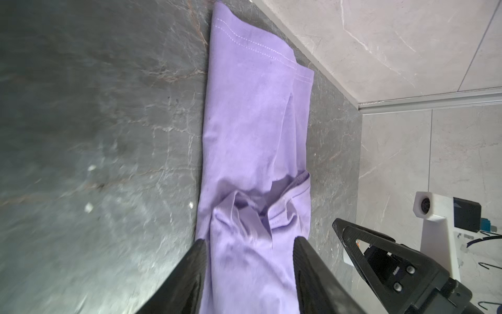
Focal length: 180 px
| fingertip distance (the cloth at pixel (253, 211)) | 10.1 cm. |
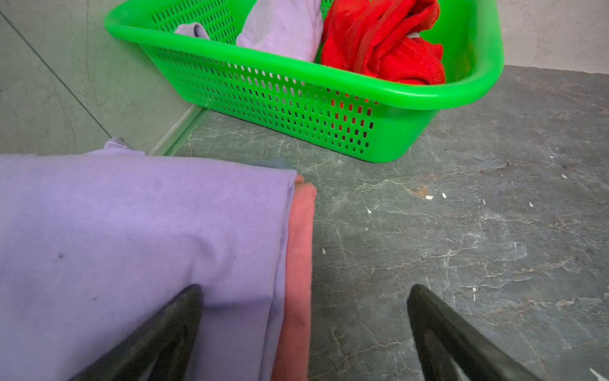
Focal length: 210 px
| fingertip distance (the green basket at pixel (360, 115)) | 13.2 cm. |
